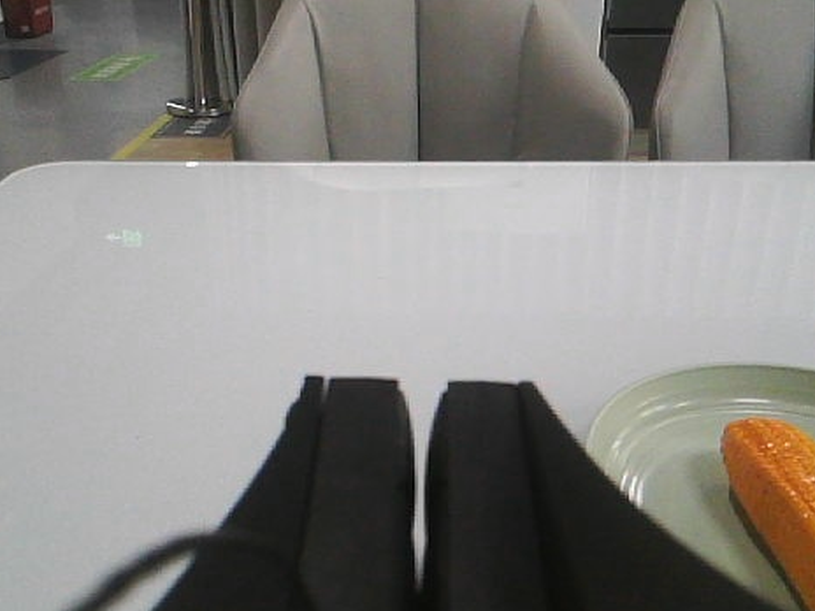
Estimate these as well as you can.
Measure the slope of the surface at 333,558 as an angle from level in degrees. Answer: Approximately 4°
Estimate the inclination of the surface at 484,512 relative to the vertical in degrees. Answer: Approximately 87°
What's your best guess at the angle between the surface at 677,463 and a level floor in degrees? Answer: Approximately 8°
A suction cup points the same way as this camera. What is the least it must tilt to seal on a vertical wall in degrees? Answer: Approximately 27°
